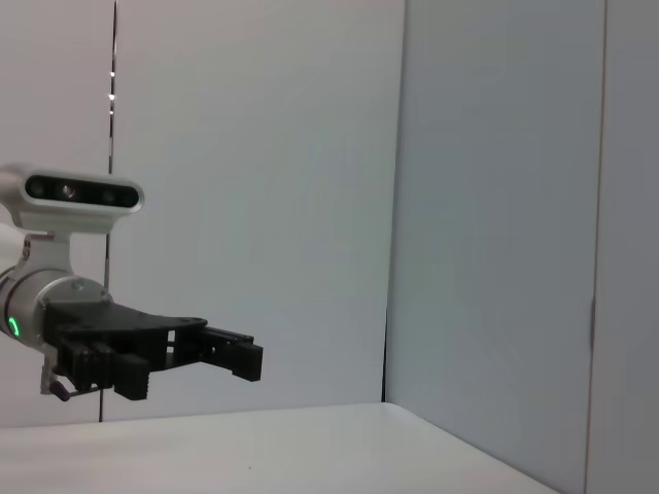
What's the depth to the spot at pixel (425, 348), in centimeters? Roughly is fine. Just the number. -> 88
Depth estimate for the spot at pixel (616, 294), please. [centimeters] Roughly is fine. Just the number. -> 59
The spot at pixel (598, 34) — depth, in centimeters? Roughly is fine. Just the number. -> 62
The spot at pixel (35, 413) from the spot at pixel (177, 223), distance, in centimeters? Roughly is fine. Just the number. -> 28
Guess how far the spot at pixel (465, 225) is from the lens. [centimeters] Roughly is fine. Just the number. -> 80
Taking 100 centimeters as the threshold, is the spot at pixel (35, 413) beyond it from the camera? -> no
